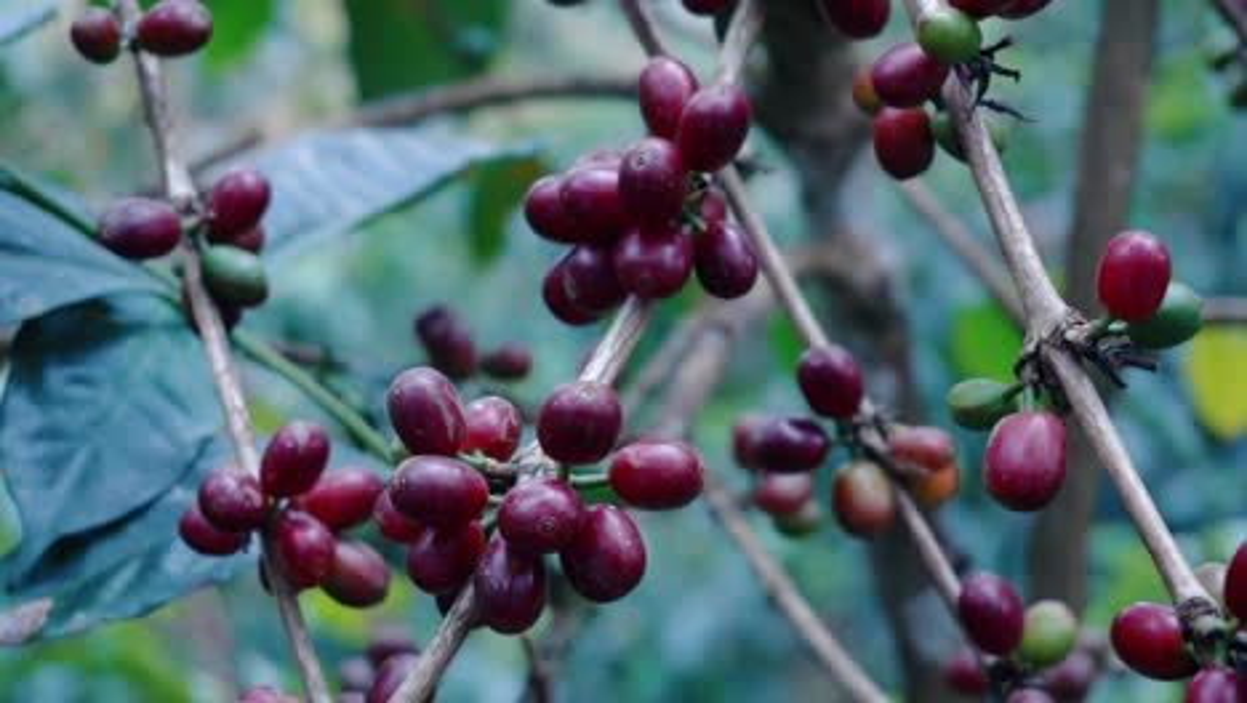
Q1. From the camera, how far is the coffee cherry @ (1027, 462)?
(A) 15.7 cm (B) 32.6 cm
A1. B

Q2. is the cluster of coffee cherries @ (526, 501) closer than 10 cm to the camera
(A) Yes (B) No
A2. B

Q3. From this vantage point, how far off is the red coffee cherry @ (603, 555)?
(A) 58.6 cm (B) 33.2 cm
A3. B

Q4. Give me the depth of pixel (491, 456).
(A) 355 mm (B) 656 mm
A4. A

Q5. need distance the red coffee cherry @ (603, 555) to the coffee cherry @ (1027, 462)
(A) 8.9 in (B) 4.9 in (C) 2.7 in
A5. C

